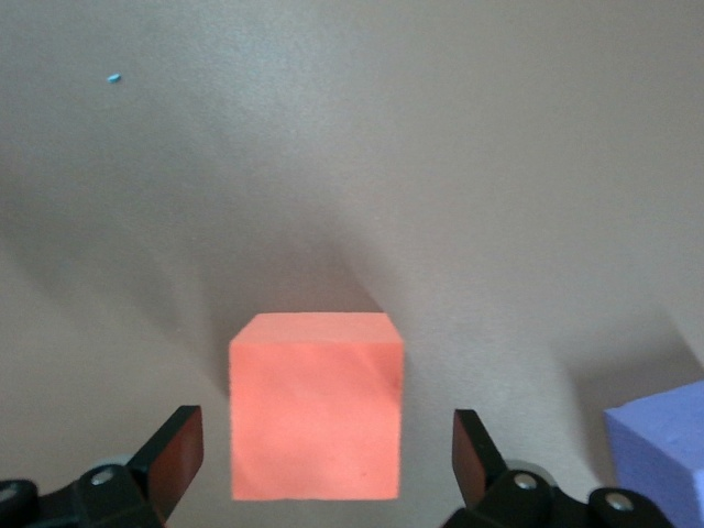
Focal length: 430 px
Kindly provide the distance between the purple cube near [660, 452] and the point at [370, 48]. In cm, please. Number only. 22.2
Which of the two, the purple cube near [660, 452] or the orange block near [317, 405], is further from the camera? purple cube
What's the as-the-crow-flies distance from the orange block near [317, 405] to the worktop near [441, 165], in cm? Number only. 12.6
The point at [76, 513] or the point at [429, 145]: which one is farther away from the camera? point at [429, 145]
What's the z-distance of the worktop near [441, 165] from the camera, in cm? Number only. 20.6
